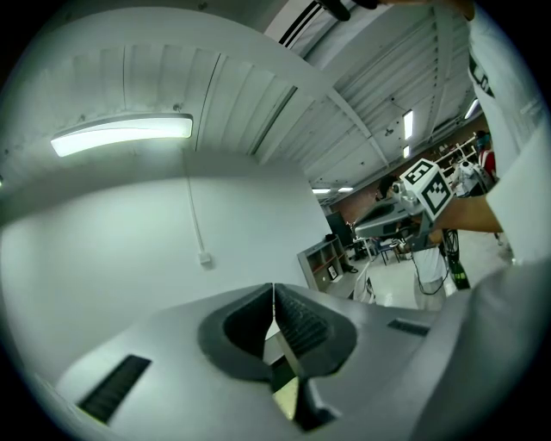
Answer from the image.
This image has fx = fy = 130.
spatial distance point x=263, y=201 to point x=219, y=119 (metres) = 1.03
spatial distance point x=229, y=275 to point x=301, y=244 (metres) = 0.96
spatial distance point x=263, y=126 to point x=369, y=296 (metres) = 2.42
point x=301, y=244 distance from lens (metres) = 1.64
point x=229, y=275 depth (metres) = 1.06
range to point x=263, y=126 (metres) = 1.31
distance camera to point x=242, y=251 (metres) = 1.21
